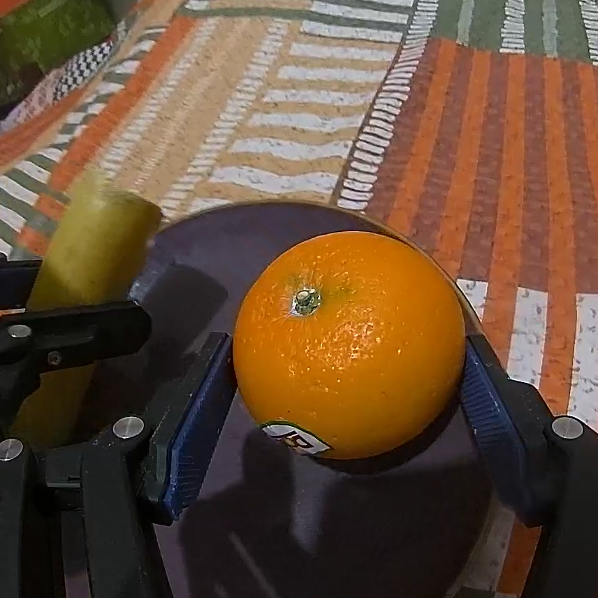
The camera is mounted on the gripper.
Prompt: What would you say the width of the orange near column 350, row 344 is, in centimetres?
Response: 5.8

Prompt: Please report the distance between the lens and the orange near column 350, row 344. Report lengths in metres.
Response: 0.092

